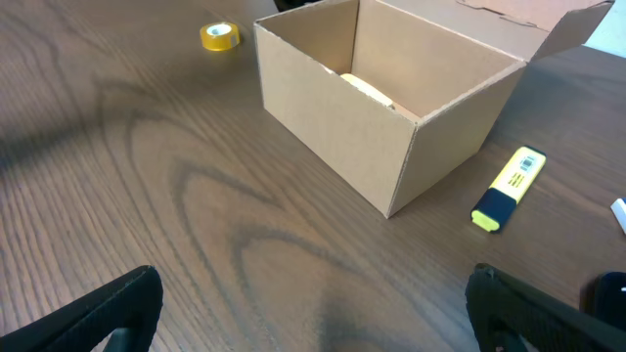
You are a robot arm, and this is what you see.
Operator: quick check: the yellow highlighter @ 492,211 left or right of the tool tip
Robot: right
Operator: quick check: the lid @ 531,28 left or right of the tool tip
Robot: right
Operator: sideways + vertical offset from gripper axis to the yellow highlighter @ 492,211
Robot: right 14.5 cm and down 6.1 cm
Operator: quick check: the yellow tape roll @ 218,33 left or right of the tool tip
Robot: left
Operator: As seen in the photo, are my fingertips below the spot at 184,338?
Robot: no
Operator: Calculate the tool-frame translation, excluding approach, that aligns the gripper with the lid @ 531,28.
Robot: right 21.7 cm and up 7.3 cm
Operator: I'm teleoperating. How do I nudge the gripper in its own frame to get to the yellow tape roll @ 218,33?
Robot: left 13.4 cm, up 6.7 cm and forward 42.2 cm
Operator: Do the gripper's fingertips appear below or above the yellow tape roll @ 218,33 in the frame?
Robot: below
